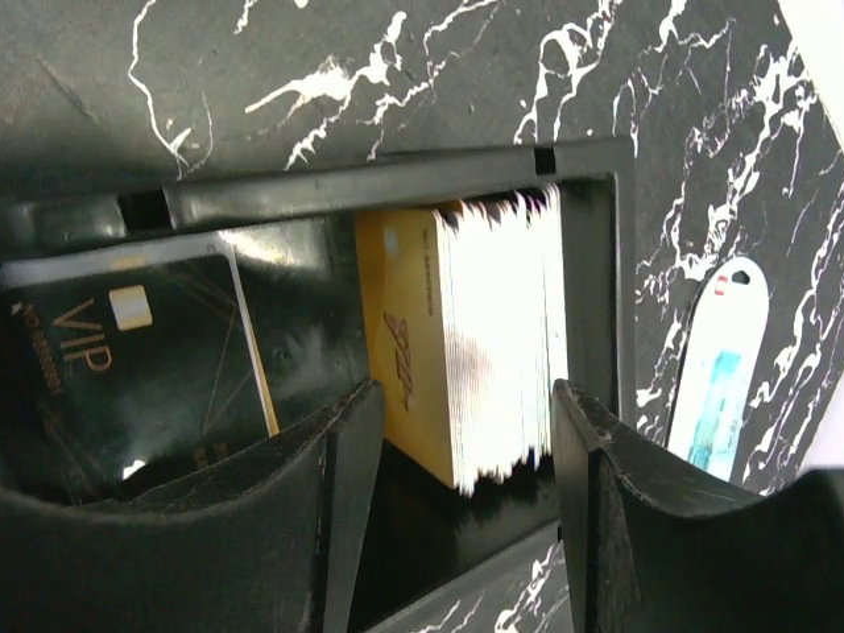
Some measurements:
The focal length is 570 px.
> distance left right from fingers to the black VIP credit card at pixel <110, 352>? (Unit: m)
left 0.099 m
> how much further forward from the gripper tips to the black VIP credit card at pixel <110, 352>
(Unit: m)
0.014 m
